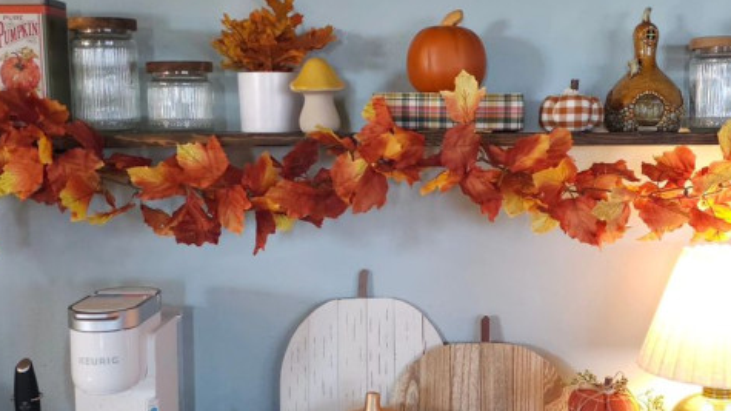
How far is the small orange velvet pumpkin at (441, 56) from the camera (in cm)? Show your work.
Edge pixels: (450, 11), (450, 91)
Physical span: about 12.8 cm
Apparent span = 91 - 11 = 80 px
Focal length: about 900 px
Depth = focal length * physical span / apparent span = 900 * 12.8 / 80 = 144.0 cm
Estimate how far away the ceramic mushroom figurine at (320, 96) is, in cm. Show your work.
Edge pixels: (312, 57), (311, 133)
Physical span: about 12.3 cm
Apparent span = sqrt((312 - 311)^2 + (133 - 57)^2) = 76 px
Depth = focal length * physical span / apparent span = 900 * 12.3 / 76 = 145.7 cm
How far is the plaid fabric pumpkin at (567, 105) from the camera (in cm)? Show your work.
Edge pixels: (538, 110), (604, 110)
Physical span: about 10.3 cm
Apparent span = 604 - 538 = 66 px
Depth = focal length * physical span / apparent span = 900 * 10.3 / 66 = 140.5 cm
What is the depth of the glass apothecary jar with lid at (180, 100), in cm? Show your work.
Edge pixels: (145, 95), (215, 95)
Physical span: about 11.6 cm
Apparent span = 215 - 145 = 70 px
Depth = focal length * physical span / apparent span = 900 * 11.6 / 70 = 149.1 cm
